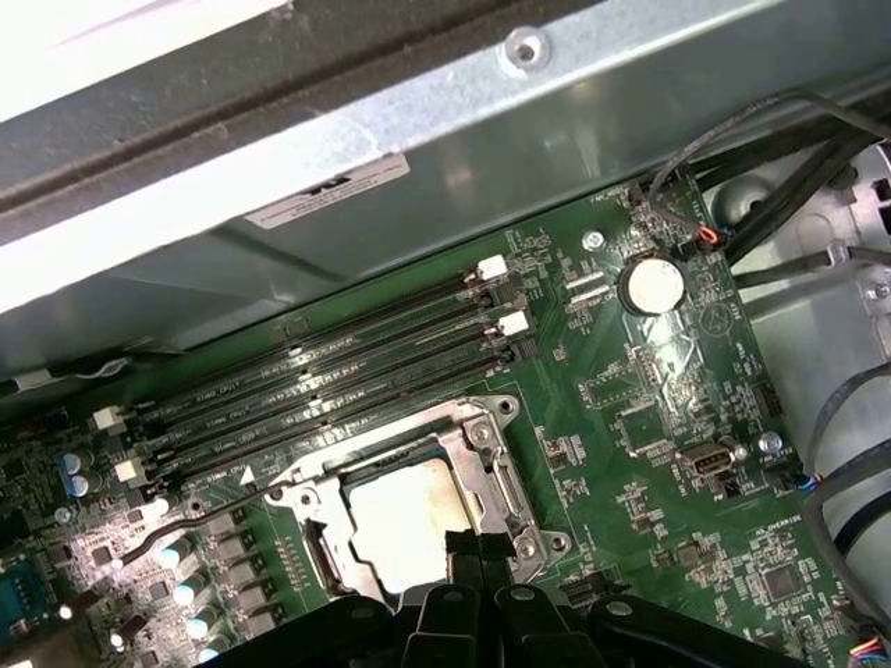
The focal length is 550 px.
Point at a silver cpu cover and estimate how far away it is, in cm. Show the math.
Pixel: (376, 500)
Edge pixels: (311, 556), (519, 478)
Apparent span = sqrt((519 - 311)^2 + (556 - 478)^2) = 222 px
True span ≈ 8.3 cm
Distance = focal length * true span / apparent span = 550 * 8.3 / 222 = 20.6 cm
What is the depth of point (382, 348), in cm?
20.7
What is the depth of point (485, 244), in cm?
20.5
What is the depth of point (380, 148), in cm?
5.9
